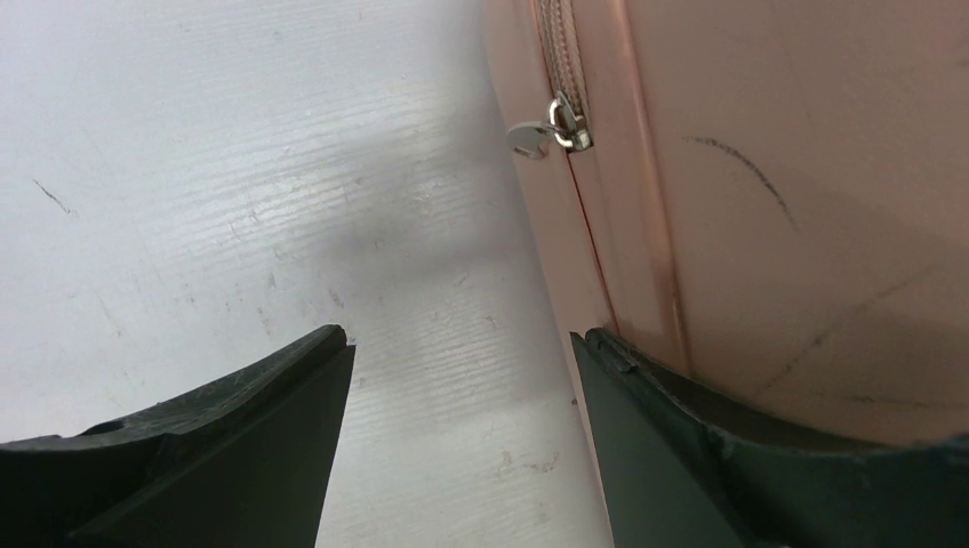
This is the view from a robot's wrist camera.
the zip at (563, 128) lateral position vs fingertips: 2.7 cm to the right
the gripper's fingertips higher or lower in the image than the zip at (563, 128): lower
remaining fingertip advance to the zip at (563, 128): 3.6 cm
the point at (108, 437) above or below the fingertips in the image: below
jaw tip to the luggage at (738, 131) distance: 9.1 cm
